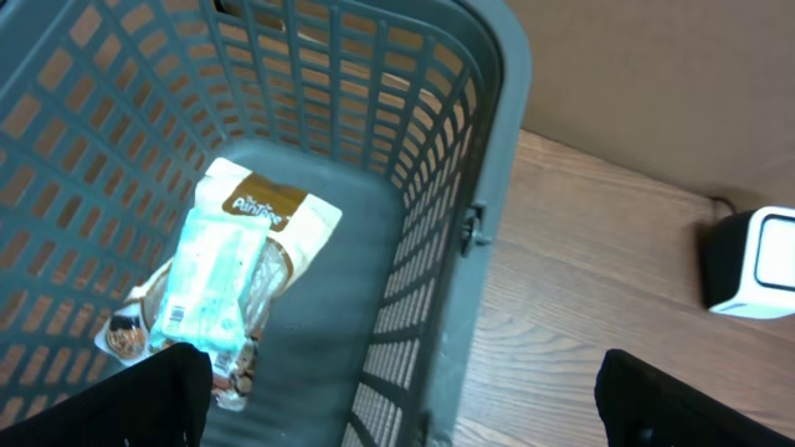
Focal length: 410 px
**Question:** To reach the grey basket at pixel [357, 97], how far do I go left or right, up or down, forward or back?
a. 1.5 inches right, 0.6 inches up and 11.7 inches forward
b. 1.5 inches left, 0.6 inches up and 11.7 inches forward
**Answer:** b

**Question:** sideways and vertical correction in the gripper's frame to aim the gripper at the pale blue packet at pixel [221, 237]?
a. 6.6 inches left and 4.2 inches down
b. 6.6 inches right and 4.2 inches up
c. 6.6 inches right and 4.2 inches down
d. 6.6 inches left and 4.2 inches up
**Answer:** a

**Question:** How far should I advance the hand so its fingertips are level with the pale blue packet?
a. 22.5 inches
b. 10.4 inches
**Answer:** b

